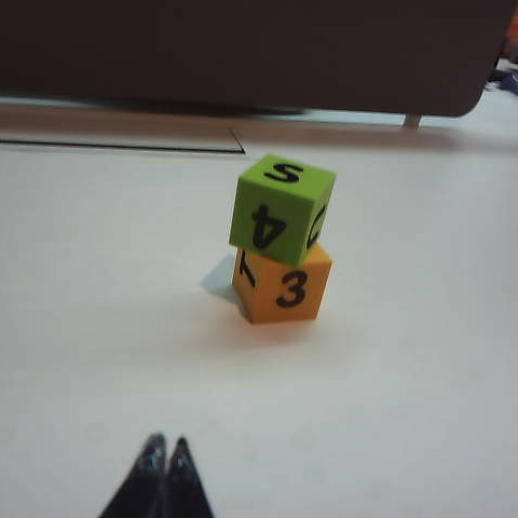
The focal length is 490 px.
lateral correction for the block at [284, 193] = 5 cm right
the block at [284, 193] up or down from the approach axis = down
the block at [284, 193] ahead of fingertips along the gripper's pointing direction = 22 cm
